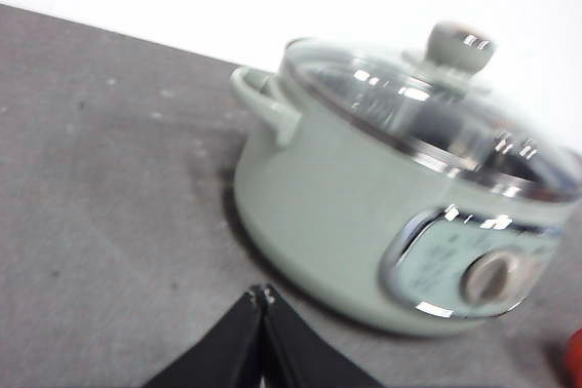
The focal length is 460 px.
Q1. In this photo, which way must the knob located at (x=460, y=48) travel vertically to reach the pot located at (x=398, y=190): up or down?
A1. down

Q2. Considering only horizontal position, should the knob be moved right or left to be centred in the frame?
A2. left

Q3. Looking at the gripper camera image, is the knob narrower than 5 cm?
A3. yes

